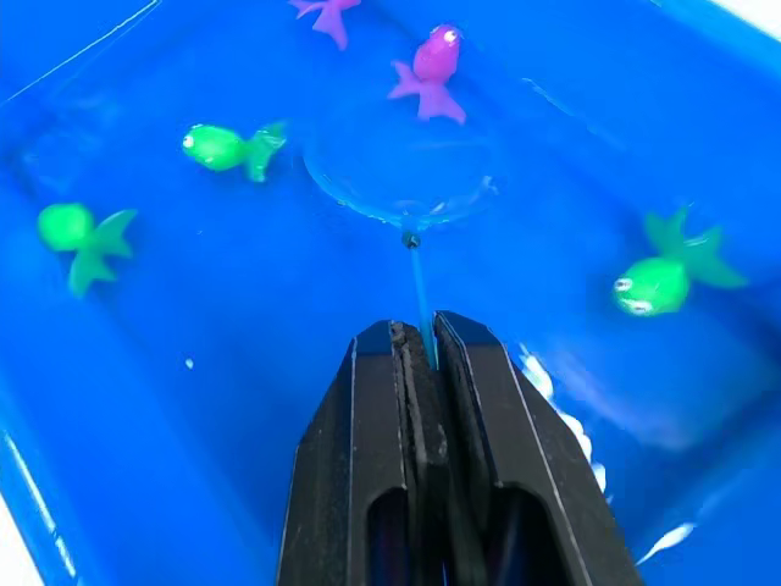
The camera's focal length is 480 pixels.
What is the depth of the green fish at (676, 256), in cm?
15.4
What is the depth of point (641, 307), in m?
0.144
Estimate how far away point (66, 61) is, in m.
0.187
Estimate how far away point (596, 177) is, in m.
0.164
